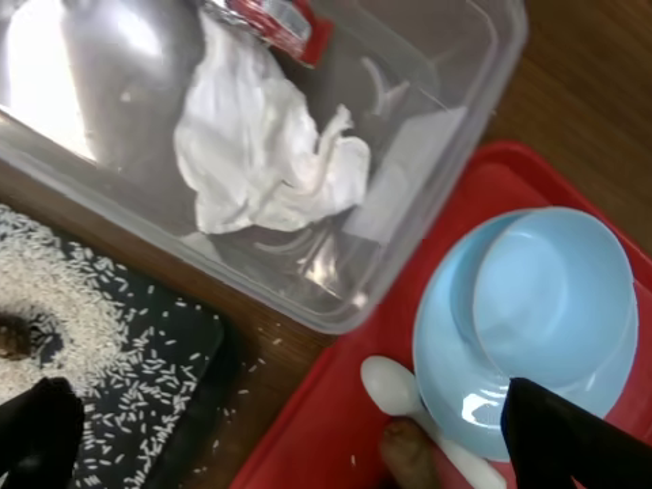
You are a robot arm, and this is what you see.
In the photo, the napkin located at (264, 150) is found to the left of the gripper.
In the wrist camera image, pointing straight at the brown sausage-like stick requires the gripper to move down.
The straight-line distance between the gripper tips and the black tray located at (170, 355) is 21.1 centimetres.
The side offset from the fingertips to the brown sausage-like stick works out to 8.0 centimetres right.
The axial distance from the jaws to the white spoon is 16.5 centimetres.
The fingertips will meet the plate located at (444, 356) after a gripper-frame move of 11.2 centimetres right, 14.2 centimetres down and 18.3 centimetres forward.
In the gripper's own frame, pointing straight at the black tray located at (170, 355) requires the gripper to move down.
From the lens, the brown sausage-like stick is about 29.6 centimetres away.
